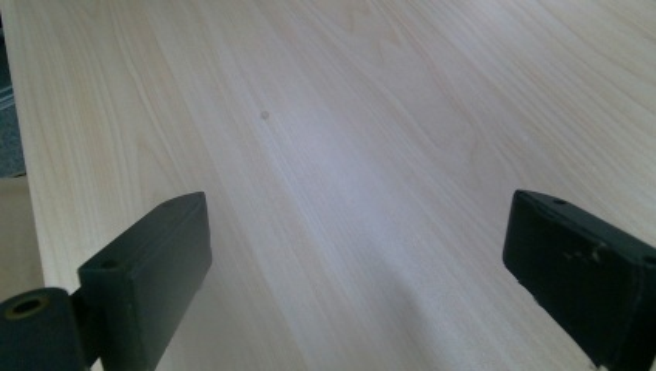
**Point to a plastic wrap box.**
Not in this picture.

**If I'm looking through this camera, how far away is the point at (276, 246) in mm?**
181

